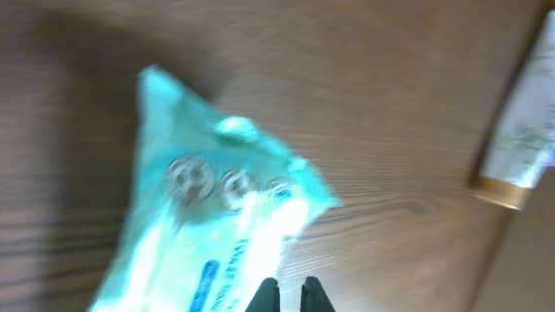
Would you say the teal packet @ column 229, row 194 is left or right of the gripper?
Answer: The teal packet @ column 229, row 194? left.
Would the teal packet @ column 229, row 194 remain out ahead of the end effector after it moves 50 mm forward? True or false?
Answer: false
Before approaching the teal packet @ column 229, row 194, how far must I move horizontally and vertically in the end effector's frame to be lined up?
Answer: The gripper should go 18 mm left and 21 mm up.
